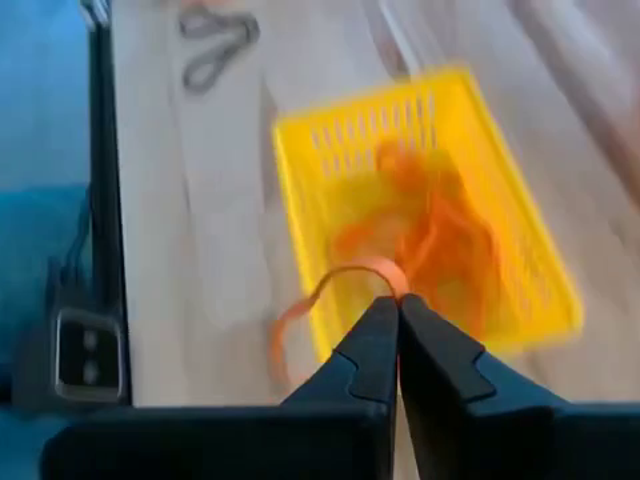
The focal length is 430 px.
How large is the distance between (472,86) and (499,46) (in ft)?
0.349

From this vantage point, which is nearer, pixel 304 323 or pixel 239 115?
pixel 304 323

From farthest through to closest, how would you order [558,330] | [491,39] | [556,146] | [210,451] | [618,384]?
[491,39], [556,146], [618,384], [558,330], [210,451]

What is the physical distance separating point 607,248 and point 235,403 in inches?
8.93

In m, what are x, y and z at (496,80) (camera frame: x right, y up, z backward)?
(0.123, 0.110, -0.290)

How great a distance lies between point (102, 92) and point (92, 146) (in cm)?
5.4

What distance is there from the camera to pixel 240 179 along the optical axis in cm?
30.7

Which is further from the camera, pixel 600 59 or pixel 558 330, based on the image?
pixel 600 59

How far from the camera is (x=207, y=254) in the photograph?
0.289 meters

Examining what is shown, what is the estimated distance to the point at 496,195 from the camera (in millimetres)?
215

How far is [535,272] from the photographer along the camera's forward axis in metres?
0.193

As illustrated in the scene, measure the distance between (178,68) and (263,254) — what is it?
0.189m

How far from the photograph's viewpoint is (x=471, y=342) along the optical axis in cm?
7.5

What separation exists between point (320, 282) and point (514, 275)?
99 millimetres

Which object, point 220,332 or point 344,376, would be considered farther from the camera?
point 220,332

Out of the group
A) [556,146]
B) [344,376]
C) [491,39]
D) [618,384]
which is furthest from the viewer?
[491,39]

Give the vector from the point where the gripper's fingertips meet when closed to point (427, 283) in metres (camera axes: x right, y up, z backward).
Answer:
(0.038, -0.005, -0.126)

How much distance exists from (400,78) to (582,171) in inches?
5.47

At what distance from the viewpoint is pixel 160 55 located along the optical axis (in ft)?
1.232

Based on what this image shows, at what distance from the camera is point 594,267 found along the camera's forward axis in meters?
0.227

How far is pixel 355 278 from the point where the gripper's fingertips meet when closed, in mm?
145

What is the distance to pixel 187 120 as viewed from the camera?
339 mm

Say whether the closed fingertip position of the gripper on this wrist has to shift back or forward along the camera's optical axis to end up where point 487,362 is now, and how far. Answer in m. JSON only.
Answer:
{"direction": "back", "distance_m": 0.040}

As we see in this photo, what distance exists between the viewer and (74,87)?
1.258 ft

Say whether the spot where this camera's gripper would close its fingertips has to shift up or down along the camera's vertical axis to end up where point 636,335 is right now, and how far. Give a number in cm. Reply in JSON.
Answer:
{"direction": "down", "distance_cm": 3.1}

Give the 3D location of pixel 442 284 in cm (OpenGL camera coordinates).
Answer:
(6.8, -2.5, -23.6)

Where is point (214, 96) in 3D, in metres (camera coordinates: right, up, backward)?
(-0.081, 0.110, -0.343)
